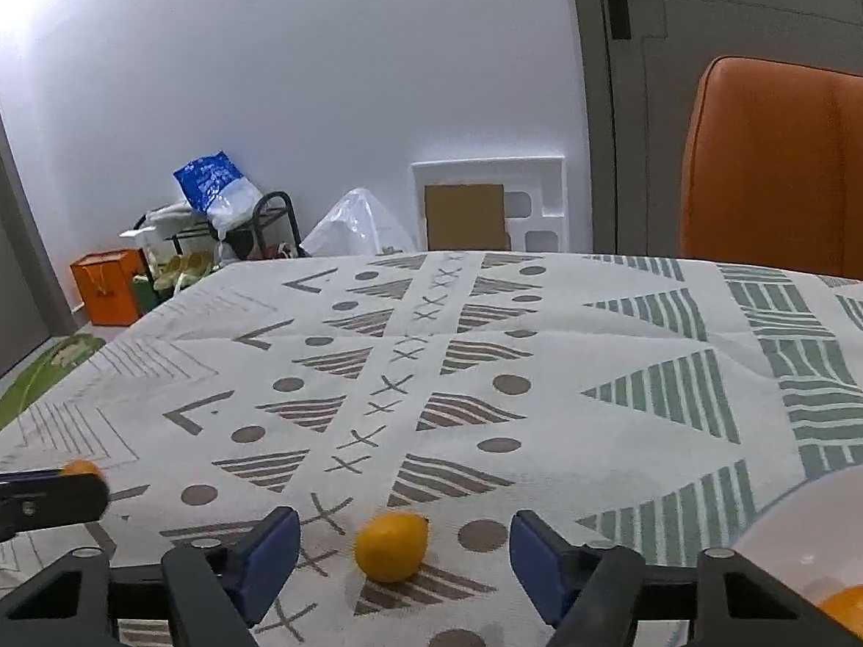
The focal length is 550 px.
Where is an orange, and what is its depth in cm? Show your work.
Location: (393, 543)
Opposite edges: (354, 547), (426, 547)
Size in the image = 426 − 354 = 72 px
Physical size ≈ 2.5 cm
Depth = focal length × physical size ÷ size in the image = 550 × 2.5 ÷ 72 = 19.1 cm
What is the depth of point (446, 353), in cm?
30.4
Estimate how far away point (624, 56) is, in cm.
118.9
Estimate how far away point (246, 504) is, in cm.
22.7
